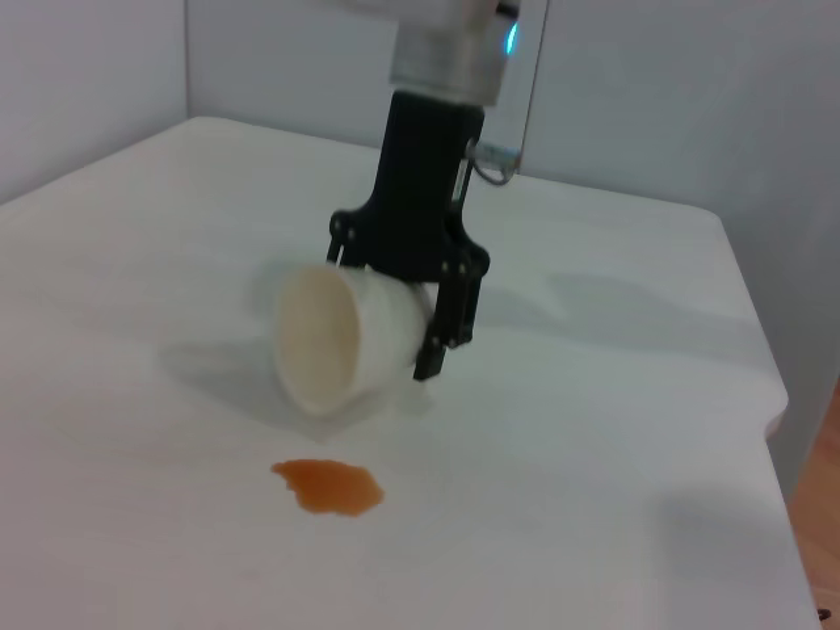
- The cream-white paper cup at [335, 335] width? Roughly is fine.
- 8cm
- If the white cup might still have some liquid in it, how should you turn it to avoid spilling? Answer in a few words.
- Turn it upright, slowly and gently
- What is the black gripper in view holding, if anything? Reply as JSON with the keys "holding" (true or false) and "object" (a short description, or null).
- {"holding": true, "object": "white cup"}
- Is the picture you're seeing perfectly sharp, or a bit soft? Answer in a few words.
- A bit soft and blurry
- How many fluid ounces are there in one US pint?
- There are 16 US fluid ounces in one US pint.
